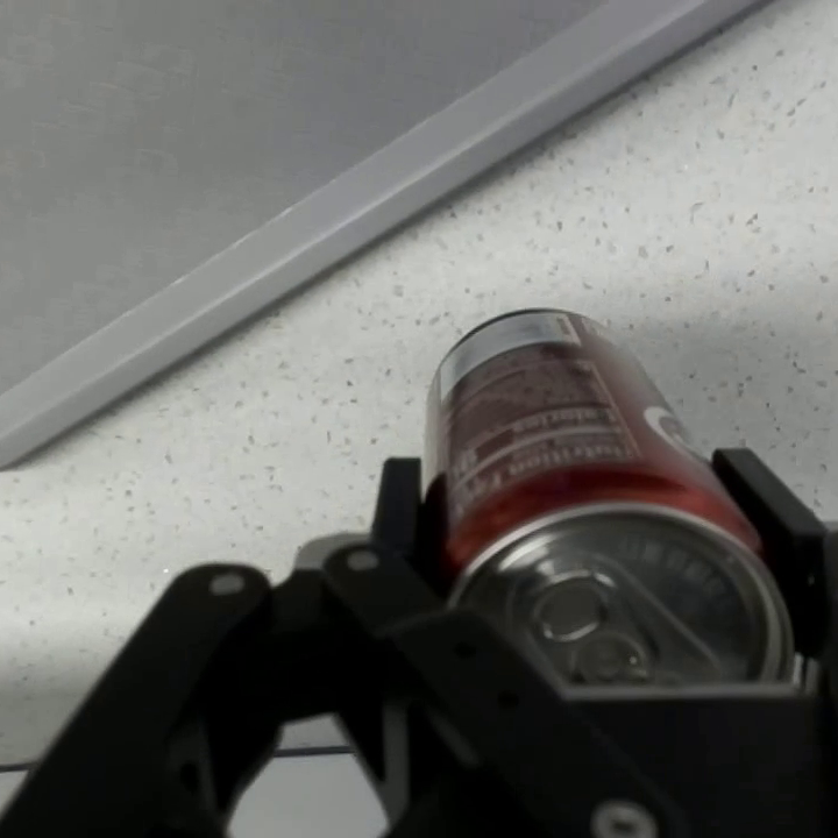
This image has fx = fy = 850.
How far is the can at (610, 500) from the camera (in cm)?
13.4
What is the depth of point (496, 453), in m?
0.15
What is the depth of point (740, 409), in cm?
32.1
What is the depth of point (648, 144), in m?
0.28
